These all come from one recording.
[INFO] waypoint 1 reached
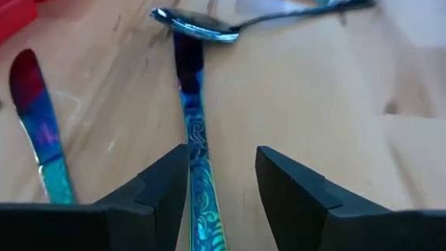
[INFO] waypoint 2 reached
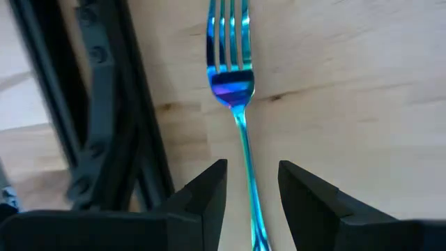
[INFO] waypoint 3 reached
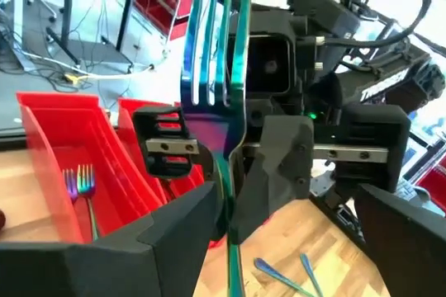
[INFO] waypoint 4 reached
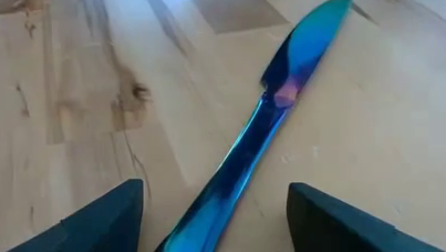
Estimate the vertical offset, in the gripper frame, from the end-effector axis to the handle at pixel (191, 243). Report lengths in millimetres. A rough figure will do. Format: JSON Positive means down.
{"down_mm": 9}
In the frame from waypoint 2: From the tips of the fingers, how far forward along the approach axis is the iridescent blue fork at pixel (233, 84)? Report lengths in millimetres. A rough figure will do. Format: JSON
{"estimate_mm": 37}
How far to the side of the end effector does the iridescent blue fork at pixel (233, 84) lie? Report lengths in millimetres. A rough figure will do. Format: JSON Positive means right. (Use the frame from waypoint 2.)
{"right_mm": -5}
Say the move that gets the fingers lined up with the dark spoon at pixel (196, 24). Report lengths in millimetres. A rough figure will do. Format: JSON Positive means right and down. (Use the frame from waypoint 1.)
{"right_mm": -12, "down_mm": -53}
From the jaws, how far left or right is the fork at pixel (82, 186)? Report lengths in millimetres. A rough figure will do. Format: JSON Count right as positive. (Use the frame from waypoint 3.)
{"right_mm": -291}
